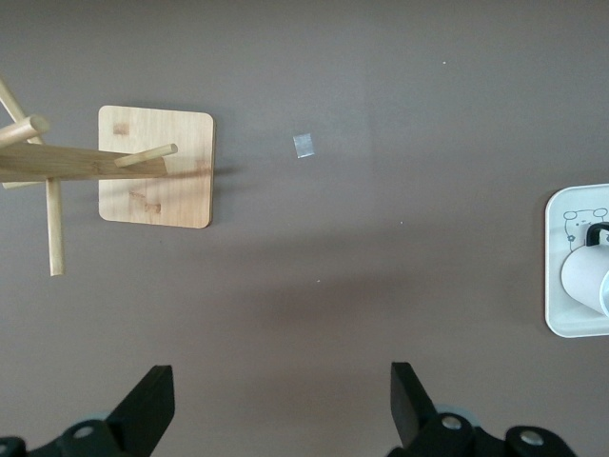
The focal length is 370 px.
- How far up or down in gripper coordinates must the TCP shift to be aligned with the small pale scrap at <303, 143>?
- up by 15.5 centimeters
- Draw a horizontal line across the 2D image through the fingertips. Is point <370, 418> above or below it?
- below
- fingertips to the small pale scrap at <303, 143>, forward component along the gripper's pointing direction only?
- approximately 36.2 centimeters
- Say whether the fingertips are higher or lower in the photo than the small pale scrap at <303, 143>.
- lower
